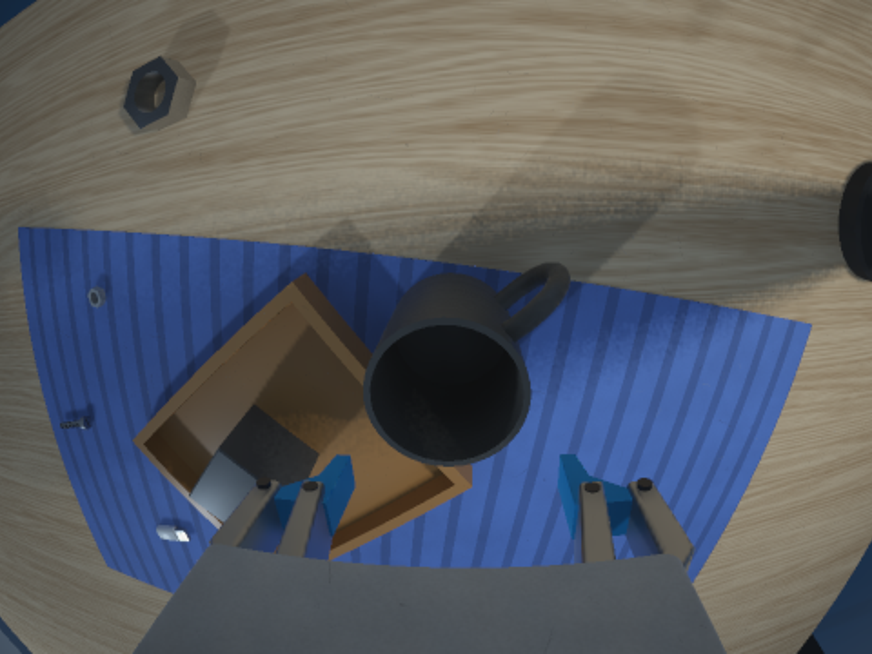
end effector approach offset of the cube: 8 centimeters
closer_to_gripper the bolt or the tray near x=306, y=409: The tray
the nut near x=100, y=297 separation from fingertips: 28 centimeters
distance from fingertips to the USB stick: 33 centimeters
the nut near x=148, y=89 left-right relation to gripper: Left
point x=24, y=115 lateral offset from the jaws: Left by 34 centimeters
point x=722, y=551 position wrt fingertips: Right by 23 centimeters / down by 20 centimeters / forward by 15 centimeters
